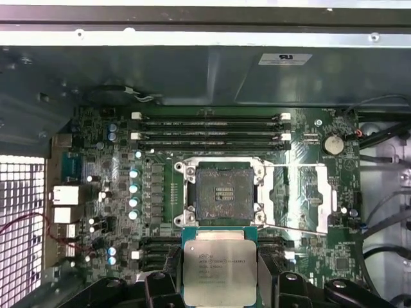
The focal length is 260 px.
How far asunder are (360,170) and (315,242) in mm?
96

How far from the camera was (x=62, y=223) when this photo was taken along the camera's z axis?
9.39 inches

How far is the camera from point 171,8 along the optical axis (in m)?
0.116

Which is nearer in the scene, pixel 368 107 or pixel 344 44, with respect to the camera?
pixel 344 44

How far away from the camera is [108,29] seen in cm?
11.7

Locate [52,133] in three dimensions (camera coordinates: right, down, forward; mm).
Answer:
(-126, -20, 210)

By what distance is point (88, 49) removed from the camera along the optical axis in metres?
0.121

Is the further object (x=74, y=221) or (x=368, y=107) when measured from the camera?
(x=368, y=107)

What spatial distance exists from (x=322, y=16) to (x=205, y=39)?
2.18 inches

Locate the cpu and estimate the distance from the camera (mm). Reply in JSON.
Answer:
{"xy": [218, 269], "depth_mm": 147}

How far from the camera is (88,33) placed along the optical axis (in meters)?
0.116

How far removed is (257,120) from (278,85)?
0.205 ft

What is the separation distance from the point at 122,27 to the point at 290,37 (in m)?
0.078

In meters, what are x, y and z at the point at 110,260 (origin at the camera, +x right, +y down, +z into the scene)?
(-0.093, 0.103, 0.251)

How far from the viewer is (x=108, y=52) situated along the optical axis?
14.8 centimetres

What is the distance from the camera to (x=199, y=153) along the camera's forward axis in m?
0.264

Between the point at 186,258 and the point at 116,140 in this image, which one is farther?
the point at 116,140

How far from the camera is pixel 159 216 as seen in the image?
25.5cm
